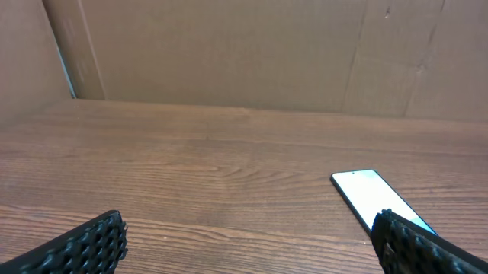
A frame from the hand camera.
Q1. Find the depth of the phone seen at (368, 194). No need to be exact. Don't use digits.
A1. Thirteen inches

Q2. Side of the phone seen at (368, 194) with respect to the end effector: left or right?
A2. Right

